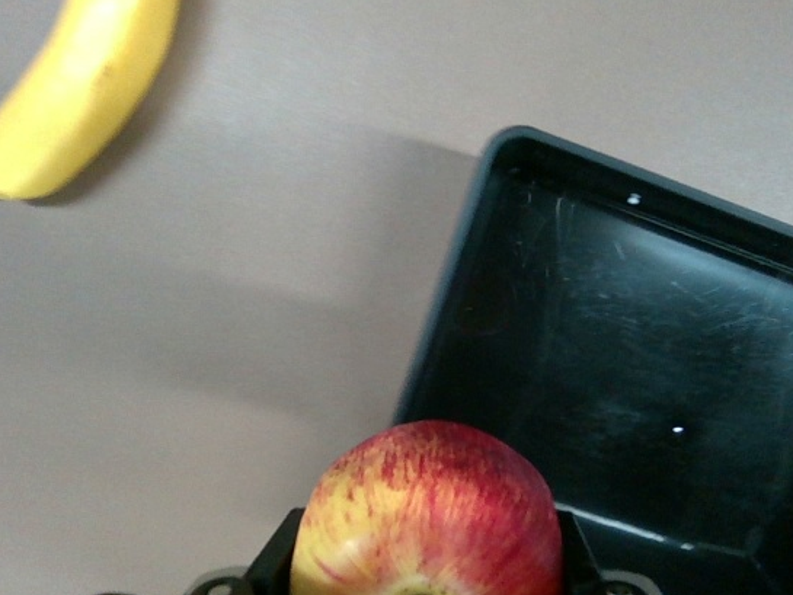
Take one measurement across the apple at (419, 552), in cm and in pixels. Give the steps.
Actual span: about 6.2 cm
Edge pixels: (294, 552), (562, 552)
Span in pixels = 562 - 294 = 268 px
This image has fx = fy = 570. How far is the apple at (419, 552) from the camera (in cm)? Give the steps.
Depth = focal length * actual span / span in pixels = 570 * 6.2 / 268 = 13.2 cm
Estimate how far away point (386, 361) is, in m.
0.331
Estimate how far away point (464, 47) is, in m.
0.287
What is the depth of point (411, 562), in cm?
12.2
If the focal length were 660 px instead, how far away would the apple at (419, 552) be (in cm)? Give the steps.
Depth = focal length * actual span / span in pixels = 660 * 6.2 / 268 = 15.3 cm
